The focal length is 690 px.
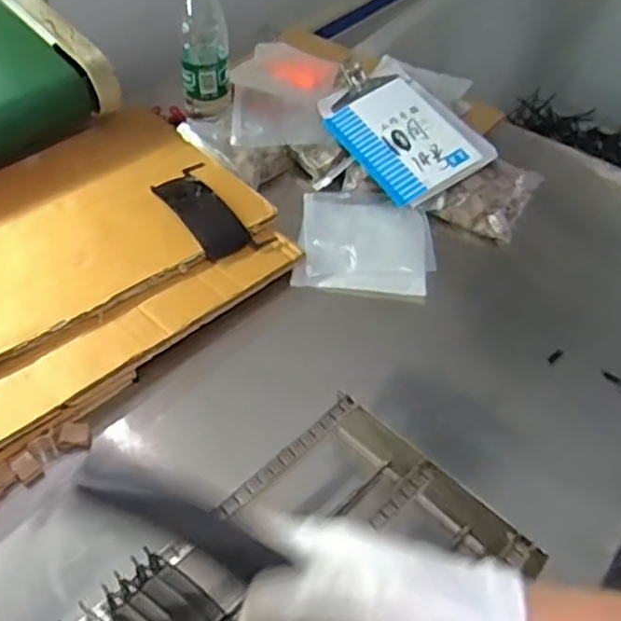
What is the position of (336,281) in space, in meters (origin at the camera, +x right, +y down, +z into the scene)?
(0.029, -0.033, 0.777)

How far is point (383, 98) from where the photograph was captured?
3.037 feet

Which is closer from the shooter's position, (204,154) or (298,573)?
(298,573)

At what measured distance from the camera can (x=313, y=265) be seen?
802mm

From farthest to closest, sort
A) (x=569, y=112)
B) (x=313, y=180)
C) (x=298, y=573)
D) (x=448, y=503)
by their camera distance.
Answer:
(x=569, y=112)
(x=313, y=180)
(x=448, y=503)
(x=298, y=573)

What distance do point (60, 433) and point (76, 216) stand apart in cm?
28.5

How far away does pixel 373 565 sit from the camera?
11.26 inches

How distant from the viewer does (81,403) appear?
0.65m

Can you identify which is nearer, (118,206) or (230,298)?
(230,298)

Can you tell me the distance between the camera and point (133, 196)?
2.745 ft

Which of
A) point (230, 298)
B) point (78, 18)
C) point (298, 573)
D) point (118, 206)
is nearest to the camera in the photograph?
point (298, 573)

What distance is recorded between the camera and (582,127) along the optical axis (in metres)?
2.40

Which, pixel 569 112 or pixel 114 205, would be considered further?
pixel 569 112

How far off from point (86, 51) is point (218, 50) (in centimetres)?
17.3

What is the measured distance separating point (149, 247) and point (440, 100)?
0.46m

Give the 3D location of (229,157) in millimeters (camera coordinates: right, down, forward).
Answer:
(-106, -202, 898)

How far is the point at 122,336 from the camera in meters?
0.69

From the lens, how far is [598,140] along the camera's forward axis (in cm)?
228.4

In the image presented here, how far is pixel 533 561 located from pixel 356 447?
17.8cm

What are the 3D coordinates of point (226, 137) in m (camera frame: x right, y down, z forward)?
(-0.114, -0.234, 0.921)

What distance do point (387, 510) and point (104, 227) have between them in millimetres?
466

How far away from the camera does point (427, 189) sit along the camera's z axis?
0.85 m

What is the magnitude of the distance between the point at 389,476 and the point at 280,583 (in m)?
0.34
